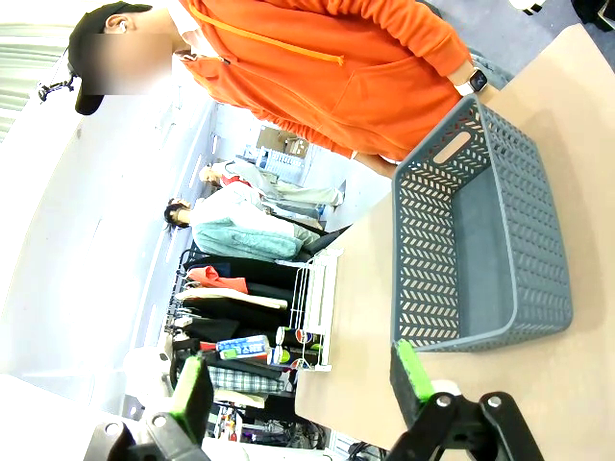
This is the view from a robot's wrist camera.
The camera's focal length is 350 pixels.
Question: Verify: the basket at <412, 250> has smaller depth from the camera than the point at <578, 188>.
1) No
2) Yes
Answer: 1

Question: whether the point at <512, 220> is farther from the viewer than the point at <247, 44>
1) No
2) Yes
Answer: 1

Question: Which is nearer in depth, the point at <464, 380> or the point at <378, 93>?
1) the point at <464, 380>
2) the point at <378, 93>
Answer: 1

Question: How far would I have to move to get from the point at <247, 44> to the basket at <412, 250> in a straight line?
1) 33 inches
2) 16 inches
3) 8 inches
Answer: 2

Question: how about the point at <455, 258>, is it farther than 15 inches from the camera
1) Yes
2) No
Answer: 1

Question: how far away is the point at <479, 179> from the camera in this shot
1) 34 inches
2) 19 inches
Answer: 2

